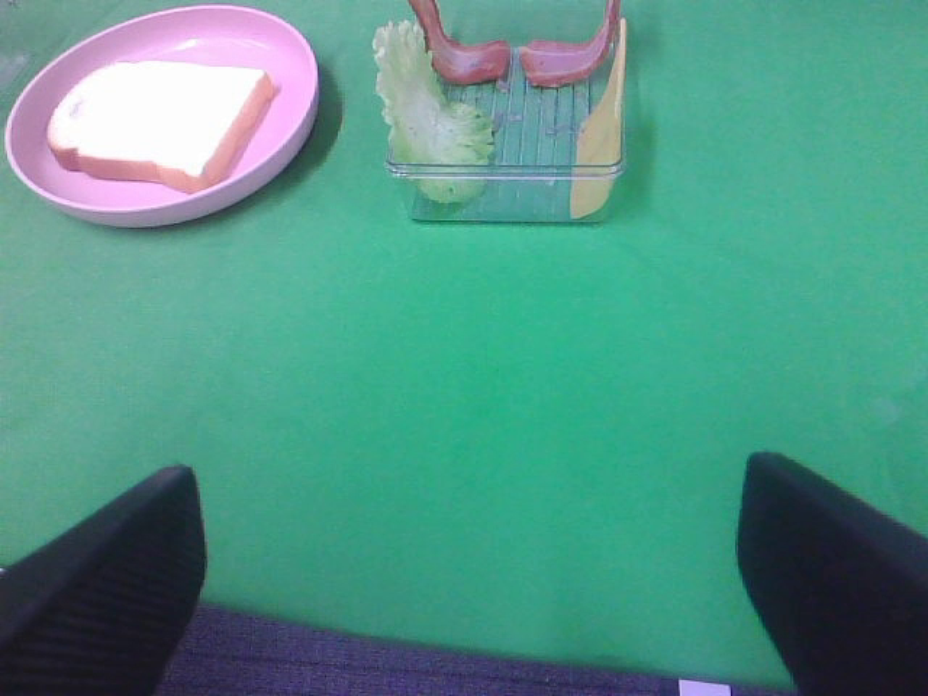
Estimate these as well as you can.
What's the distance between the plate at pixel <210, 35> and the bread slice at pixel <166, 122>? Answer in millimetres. about 115 mm
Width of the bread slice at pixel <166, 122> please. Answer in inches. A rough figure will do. about 5 in
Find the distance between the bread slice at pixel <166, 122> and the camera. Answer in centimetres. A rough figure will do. about 47 cm
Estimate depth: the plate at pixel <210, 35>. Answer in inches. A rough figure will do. about 21 in
